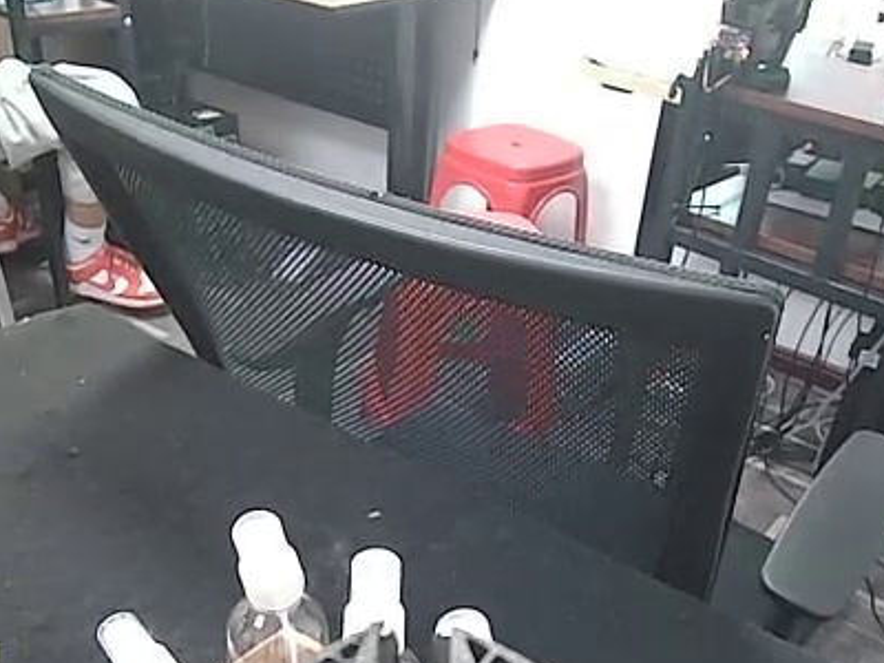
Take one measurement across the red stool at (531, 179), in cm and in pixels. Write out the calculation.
True span ~ 28.4 cm
Endpoints: (444, 157), (587, 193)
Span in pixels = sqrt((587 - 444)**2 + (193 - 157)**2) = 147 px
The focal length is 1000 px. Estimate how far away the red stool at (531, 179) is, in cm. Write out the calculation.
Depth = focal length * true span / span in pixels = 1000 * 28.4 / 147 = 193.2 cm
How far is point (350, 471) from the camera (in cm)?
60.1
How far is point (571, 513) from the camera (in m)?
0.558
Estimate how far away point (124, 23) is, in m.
1.879
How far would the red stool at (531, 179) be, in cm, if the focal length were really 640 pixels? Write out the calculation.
Depth = focal length * true span / span in pixels = 640 * 28.4 / 147 = 123.6 cm
